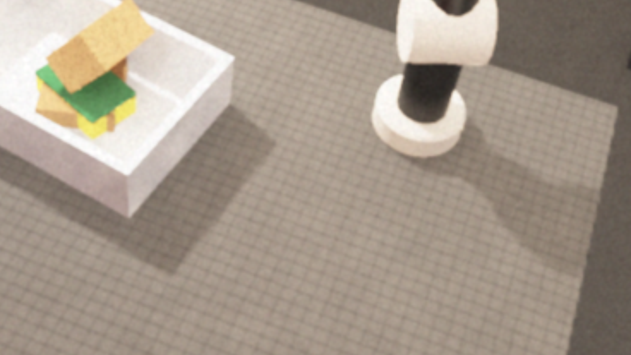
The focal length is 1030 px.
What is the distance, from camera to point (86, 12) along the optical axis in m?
1.198

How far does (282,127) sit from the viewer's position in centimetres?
118.1

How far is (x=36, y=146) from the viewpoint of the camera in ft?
3.524

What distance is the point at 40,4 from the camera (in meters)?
1.233

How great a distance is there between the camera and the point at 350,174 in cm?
115.1

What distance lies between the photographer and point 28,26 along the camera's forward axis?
4.020 ft

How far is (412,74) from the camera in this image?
111.9cm

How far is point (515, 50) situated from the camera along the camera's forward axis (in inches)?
105.49

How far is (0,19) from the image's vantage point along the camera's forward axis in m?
1.210
